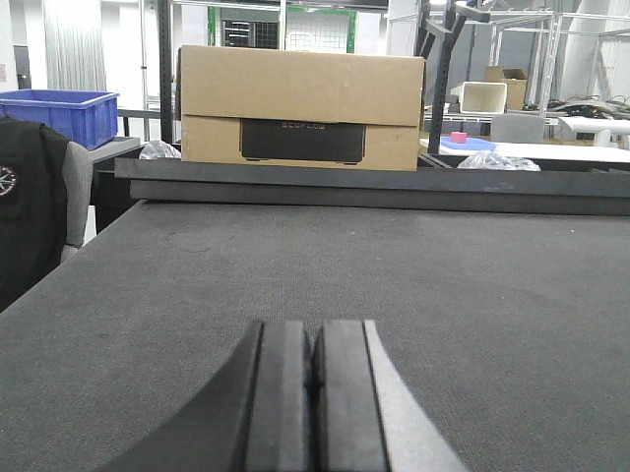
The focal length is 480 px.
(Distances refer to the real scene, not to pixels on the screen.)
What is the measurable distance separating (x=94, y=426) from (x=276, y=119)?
69.5 cm

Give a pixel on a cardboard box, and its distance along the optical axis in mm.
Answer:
[300, 109], 936 mm

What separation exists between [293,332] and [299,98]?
0.868m

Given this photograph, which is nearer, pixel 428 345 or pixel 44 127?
pixel 428 345

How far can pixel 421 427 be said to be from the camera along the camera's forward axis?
0.254 ft

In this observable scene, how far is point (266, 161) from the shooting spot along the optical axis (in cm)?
95.5

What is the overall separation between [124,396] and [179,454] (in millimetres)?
334

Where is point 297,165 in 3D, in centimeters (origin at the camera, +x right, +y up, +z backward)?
(-1.1, 9.6, -95.8)

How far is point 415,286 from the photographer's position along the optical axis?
0.578 m

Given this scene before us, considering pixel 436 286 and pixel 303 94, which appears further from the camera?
pixel 303 94

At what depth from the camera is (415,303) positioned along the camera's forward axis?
1.745 ft

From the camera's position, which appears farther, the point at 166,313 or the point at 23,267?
the point at 23,267

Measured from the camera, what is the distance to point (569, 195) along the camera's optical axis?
980mm

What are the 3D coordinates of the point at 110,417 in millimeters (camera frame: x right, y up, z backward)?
(-134, -141, -340)

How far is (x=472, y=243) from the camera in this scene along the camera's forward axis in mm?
744

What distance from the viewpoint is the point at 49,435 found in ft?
1.059

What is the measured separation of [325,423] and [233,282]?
1.657ft

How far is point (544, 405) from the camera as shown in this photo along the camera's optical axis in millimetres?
364
